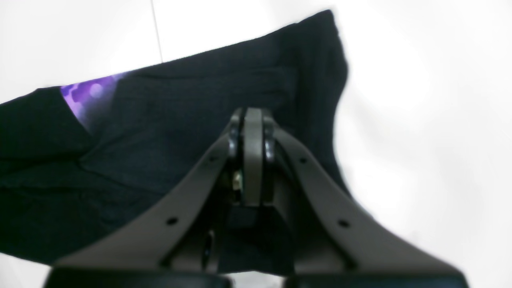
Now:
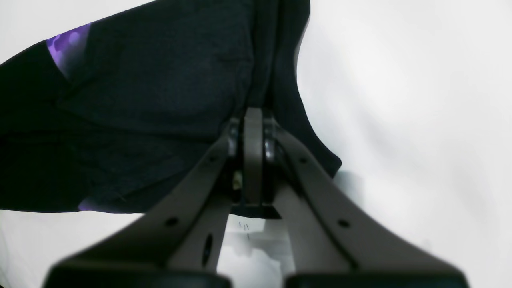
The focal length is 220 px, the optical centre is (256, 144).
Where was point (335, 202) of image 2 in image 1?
on the gripper
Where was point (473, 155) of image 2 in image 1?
[444, 214]
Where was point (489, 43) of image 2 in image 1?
[454, 114]
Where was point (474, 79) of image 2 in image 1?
[442, 146]
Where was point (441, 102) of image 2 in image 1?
[414, 167]
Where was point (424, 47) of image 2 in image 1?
[396, 116]
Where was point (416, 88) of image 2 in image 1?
[391, 153]
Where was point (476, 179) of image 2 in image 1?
[447, 236]
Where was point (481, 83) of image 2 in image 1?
[449, 150]
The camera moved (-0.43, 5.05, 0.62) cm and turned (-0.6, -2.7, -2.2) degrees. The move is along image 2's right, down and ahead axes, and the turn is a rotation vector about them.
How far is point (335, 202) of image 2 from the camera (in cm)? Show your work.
Same point in image 1: it moves with the camera, so can't triangulate
Estimated depth ~ 6.5 cm
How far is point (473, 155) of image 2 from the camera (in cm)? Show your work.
Same point in image 1: (444, 214)
Lens distortion: small
Without the rotation = (444, 214) rotated by (0.6, 2.7, 2.2) degrees = (459, 222)
Parallax in y = 222 - 155 = 67 px
Pixels from centre = 222 - 144 = 78 px
Depth = (focal length * move down - pixels from centre * move ahead) / parallax = (220 * 5.05 - 78 * 0.62) / 67 = (1111 - 48.36) / 67 = 1062.64 / 67 = 15.9 cm
